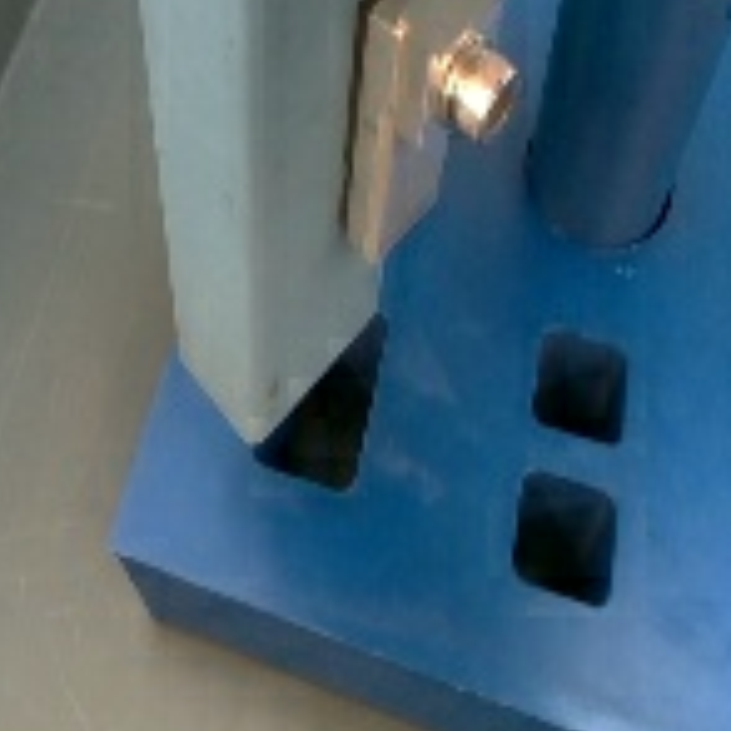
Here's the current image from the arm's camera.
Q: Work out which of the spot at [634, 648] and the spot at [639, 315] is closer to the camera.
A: The spot at [634, 648]
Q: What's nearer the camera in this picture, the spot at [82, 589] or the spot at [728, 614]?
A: The spot at [728, 614]
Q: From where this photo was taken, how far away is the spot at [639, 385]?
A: 21.8 cm
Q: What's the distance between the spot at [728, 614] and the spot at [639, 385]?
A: 4.7 cm
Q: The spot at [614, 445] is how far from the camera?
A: 21.5 cm
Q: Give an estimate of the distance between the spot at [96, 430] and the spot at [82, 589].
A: 4.3 cm
